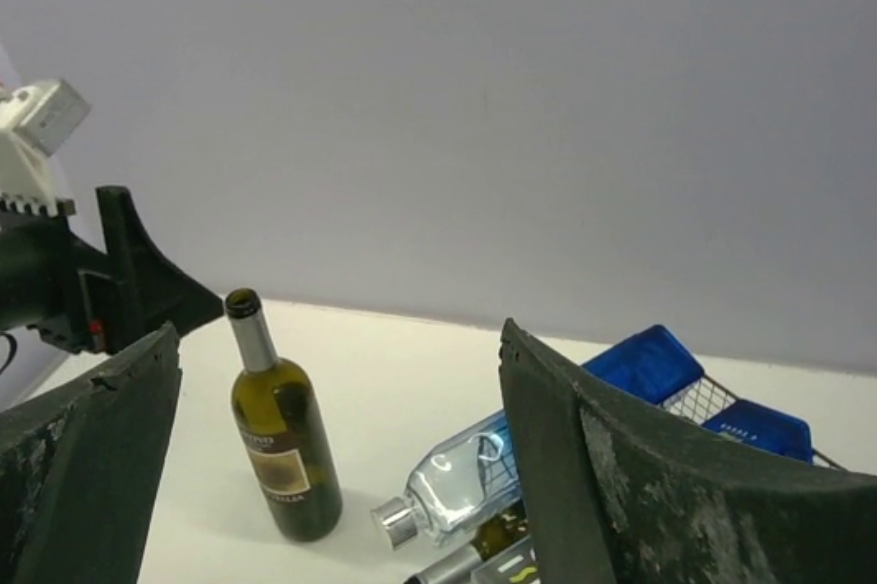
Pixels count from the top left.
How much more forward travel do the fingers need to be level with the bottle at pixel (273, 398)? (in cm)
Approx. 18.4 cm
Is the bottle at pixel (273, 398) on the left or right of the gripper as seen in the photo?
Left
